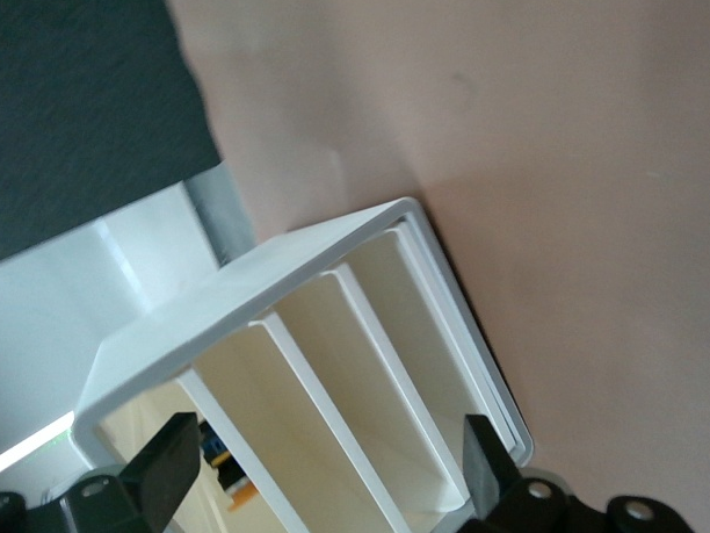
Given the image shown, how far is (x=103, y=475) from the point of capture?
110 millimetres

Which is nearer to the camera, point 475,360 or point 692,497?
point 692,497

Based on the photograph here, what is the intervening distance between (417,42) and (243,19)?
0.25 metres

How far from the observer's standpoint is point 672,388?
10.98 inches

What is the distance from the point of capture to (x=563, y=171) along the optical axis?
264 millimetres

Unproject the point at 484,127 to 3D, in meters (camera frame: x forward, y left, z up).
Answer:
(0.293, -0.085, 0.091)

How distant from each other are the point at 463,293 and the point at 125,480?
332 mm

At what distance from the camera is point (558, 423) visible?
1.274ft

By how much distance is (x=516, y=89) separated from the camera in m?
0.26

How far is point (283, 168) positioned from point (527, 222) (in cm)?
34.9

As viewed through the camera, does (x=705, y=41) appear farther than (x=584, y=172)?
No

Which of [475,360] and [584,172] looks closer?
[584,172]

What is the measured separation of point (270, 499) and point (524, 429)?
0.821 ft

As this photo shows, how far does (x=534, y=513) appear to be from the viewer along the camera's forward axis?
0.10 metres

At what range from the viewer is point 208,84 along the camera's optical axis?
62.5cm

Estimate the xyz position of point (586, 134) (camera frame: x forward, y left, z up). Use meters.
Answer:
(0.241, -0.126, 0.072)

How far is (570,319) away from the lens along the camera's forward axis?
318mm

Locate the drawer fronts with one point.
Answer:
[369,369]
